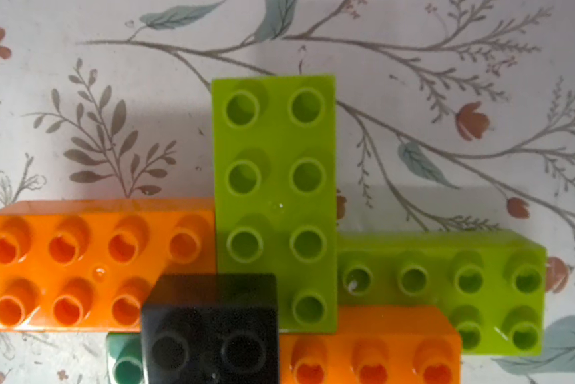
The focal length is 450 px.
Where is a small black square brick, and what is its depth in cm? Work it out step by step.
Pixel: (211, 347)
Endpoints: (145, 360), (278, 355)
Span in the image = √((278 − 145)² + (360 − 355)²) = 133 px
Actual span ≈ 2.9 cm
Distance = focal length × actual span ÷ span in the image = 450 × 2.9 ÷ 133 = 9.8 cm
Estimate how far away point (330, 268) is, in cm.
11.3
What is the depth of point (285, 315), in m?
0.113
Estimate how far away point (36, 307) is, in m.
0.123
